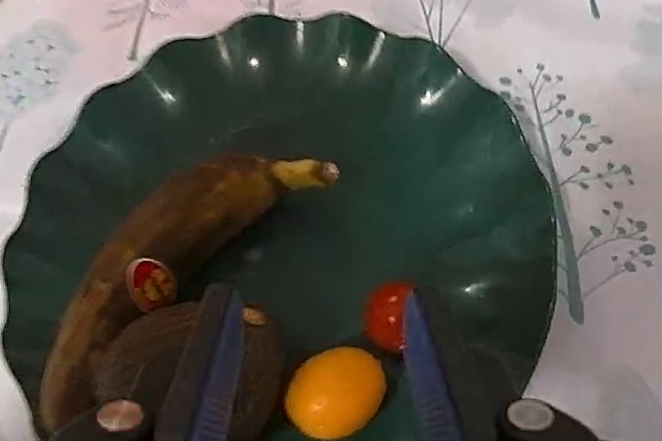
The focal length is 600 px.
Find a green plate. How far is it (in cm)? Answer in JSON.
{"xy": [441, 200], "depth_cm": 25.0}
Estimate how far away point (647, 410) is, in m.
0.19
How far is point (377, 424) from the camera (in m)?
0.20
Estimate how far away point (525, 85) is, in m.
0.28
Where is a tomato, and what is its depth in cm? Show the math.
Position in the image: (386, 305)
Edge pixels: (380, 348), (391, 283)
Size in the image = sqrt((391 - 380)^2 + (348 - 283)^2) = 66 px
True size ≈ 2.5 cm
Distance from the camera = focal length * true size / size in the image = 600 * 2.5 / 66 = 22.7 cm
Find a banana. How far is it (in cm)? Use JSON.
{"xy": [202, 204], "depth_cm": 23.6}
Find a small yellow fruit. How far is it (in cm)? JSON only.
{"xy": [338, 388], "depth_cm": 19.4}
